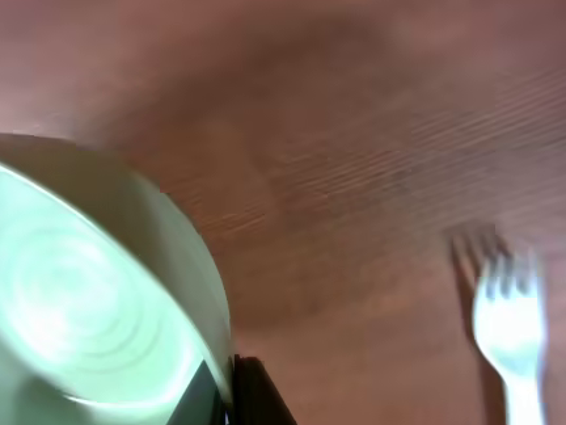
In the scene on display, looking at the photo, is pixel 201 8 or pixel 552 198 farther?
pixel 552 198

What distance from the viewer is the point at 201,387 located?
73 millimetres

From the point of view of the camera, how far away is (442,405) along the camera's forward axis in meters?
0.186

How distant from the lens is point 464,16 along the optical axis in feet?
0.458

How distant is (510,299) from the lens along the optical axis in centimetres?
17.1

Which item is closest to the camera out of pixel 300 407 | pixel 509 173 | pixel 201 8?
pixel 201 8

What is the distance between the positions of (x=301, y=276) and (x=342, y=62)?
78 millimetres

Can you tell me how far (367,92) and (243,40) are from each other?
4.5cm

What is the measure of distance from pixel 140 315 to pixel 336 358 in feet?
0.270

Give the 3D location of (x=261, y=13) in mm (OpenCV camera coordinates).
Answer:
(-7, -64, 137)

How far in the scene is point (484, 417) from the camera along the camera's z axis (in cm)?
18.9

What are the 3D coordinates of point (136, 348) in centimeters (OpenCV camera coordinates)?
(-5.3, 4.9, 14.9)

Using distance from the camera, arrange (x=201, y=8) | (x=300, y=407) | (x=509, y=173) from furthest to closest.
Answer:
(x=300, y=407) → (x=509, y=173) → (x=201, y=8)

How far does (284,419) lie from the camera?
64 mm

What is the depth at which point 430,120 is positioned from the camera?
149 millimetres

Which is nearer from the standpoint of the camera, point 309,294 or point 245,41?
point 245,41

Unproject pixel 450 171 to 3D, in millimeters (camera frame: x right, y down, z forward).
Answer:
(58, -14, 155)

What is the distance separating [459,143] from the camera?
15.2 cm

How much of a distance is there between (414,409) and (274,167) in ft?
0.400

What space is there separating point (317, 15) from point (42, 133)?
0.103m

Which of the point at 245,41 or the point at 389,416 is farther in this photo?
the point at 389,416

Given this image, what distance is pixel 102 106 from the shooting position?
0.143 meters
